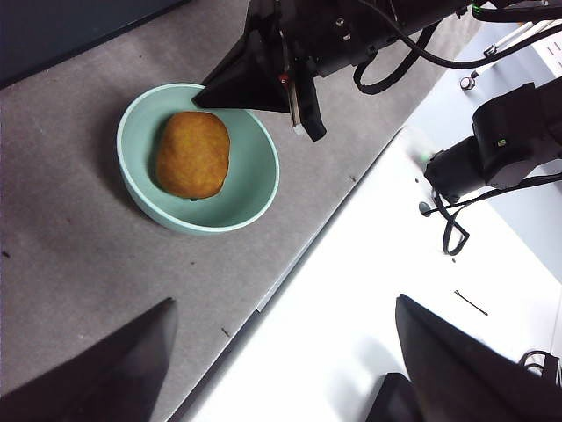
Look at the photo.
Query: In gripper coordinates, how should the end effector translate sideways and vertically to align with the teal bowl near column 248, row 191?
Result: left: 0.033 m; down: 0.029 m
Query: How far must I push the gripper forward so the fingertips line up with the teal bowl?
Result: 0.210 m
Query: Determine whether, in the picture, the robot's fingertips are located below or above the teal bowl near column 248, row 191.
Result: below
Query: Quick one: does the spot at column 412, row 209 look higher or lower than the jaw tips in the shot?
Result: higher
